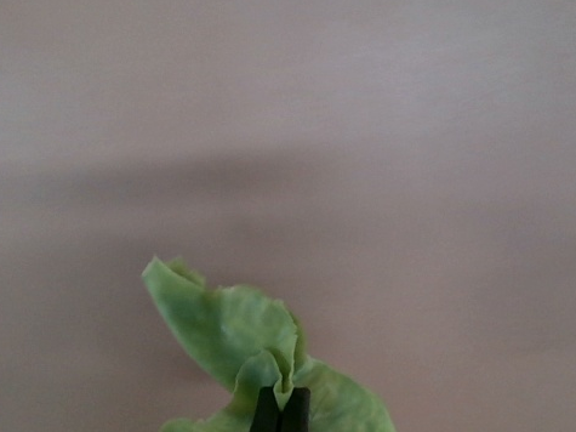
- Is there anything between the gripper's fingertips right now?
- Yes, there is.
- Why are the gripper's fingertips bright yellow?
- They aren't yellow; the fingertips are black.
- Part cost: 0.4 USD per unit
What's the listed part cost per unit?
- 0.4 USD
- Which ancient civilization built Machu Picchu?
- The Inca
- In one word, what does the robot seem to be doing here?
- Grasping
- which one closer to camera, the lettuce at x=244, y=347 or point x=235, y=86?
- the lettuce at x=244, y=347
